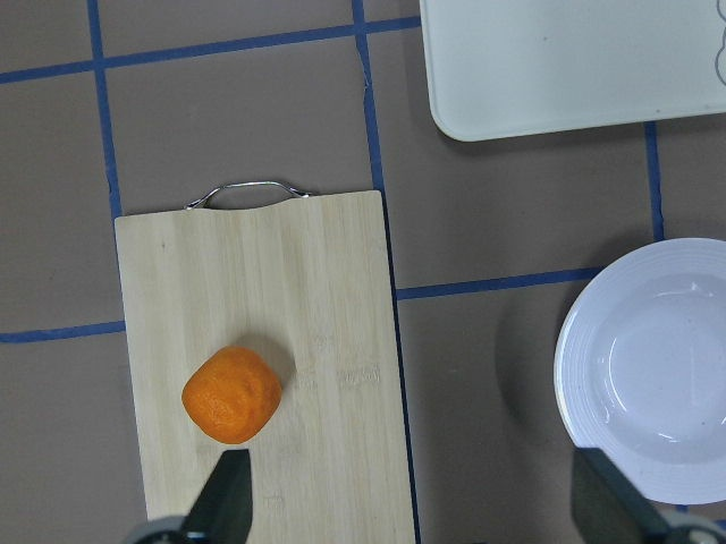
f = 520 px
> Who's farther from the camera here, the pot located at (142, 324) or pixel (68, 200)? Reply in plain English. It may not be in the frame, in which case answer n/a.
n/a
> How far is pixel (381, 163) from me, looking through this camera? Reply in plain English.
Depth: 47 cm.
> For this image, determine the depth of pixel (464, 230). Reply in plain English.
It's 47 cm away.
